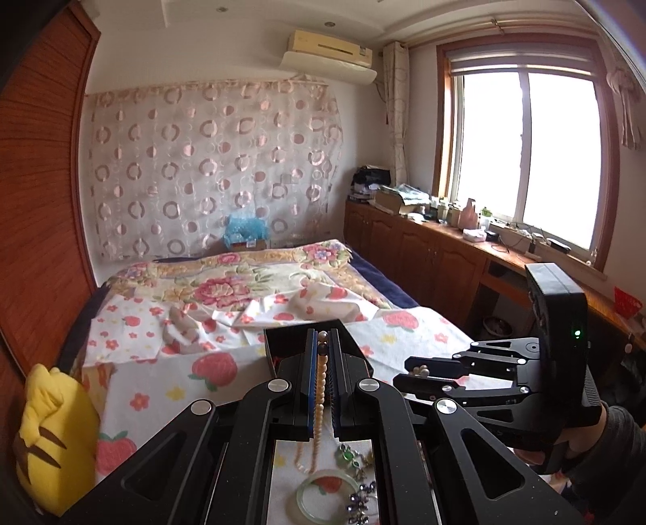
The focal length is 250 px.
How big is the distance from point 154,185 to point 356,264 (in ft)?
5.485

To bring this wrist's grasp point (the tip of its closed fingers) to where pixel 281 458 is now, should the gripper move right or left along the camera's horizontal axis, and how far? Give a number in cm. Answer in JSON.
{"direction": "left", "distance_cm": 4.9}

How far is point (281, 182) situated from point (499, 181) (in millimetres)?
1806

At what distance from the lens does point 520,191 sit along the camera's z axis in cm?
126.0

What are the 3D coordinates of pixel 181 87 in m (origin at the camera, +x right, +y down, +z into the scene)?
(-1.111, -1.479, 1.299)

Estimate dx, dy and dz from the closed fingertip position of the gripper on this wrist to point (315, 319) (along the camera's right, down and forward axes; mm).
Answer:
(-27, 134, 796)

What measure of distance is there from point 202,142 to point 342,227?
1539 mm

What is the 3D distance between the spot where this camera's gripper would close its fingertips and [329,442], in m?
0.216

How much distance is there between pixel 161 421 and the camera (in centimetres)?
24.3

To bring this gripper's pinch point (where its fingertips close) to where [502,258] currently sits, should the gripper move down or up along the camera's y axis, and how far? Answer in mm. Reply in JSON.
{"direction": "up", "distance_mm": 121}

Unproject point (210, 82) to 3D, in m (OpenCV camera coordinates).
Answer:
(-0.894, -1.530, 1.387)

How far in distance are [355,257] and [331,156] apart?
1136mm

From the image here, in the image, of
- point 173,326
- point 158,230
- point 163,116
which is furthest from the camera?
point 158,230

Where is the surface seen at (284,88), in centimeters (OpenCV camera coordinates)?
(-32.4, -157.9, 165.8)

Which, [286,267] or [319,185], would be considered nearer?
[286,267]

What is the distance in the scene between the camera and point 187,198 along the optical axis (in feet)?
5.685

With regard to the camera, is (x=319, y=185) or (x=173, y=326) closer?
(x=173, y=326)

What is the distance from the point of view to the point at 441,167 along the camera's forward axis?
1.755 metres

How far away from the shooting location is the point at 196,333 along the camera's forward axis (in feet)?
2.474

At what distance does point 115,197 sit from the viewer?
1409mm

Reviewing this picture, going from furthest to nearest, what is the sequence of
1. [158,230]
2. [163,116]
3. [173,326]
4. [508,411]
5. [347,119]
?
[347,119], [158,230], [163,116], [173,326], [508,411]

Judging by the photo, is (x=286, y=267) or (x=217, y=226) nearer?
(x=286, y=267)

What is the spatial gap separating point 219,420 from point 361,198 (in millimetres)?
2337

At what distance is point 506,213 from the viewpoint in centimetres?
144.9

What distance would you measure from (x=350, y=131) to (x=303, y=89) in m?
0.614

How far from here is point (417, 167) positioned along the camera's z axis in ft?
6.472

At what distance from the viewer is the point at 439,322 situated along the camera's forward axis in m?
0.506
